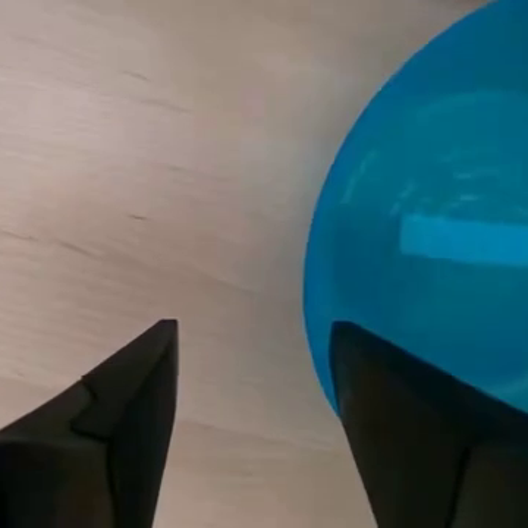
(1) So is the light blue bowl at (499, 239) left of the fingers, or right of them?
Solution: right
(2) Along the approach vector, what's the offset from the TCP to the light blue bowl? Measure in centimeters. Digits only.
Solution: 4
